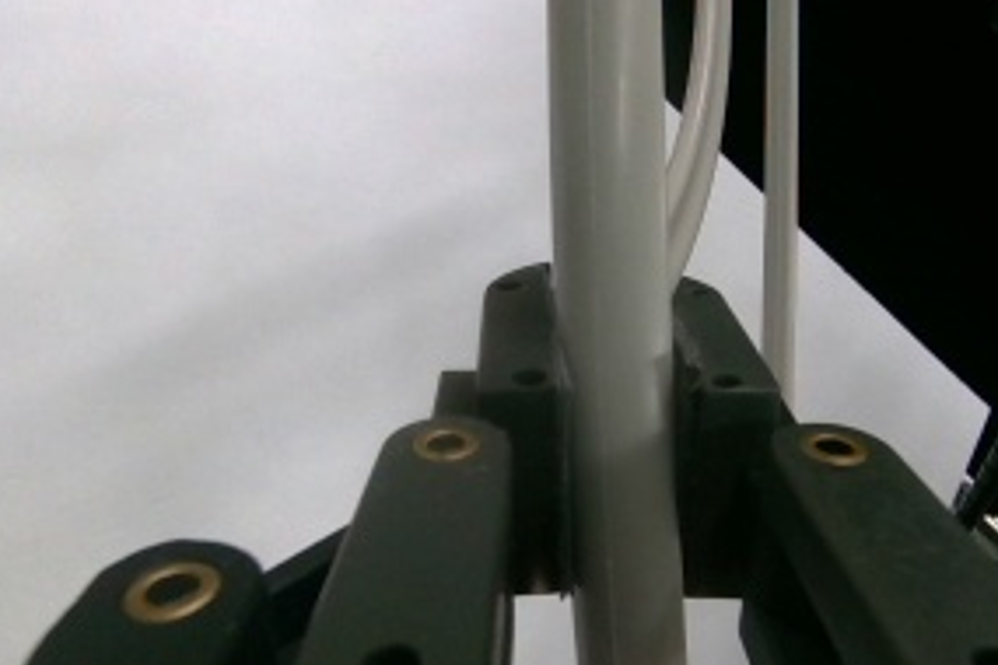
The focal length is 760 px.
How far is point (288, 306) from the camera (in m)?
0.275
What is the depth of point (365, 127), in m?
0.351
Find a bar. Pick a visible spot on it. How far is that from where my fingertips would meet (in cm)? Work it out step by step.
Where the fingertips would meet: at (587, 373), depth ≈ 10.8 cm
Bar: at (600, 180), depth ≈ 8.7 cm
Ahead = object depth − fingertip depth = 8.7 − 10.8 = -2.1 cm
Right of the fingertips ≈ 0.1 cm
Down from the fingertips ≈ -2.1 cm
Distance = √(ahead² + right² + down²) = √((-2.1)² + 0.1² + (-2.1)²) = 3.0 cm
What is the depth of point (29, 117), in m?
0.266
